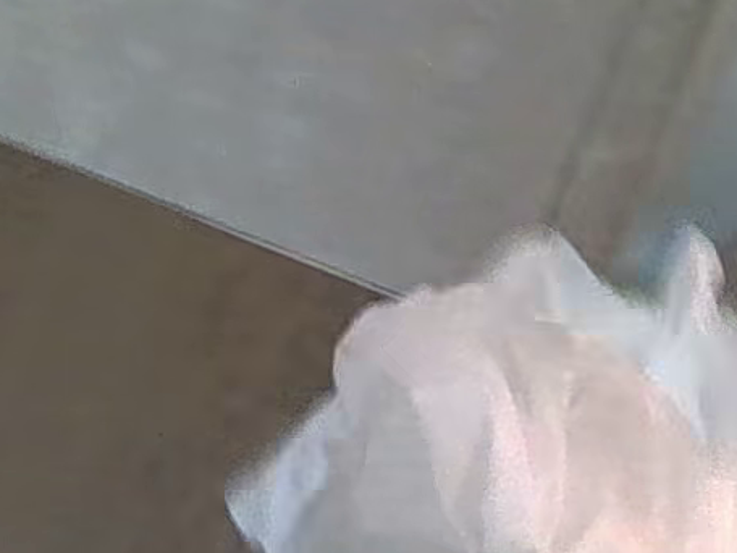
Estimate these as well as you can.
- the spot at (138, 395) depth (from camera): 0.947m
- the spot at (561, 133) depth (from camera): 0.979m
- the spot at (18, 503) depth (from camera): 0.932m
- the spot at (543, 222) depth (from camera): 0.957m
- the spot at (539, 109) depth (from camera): 0.987m
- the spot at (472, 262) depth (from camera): 0.952m
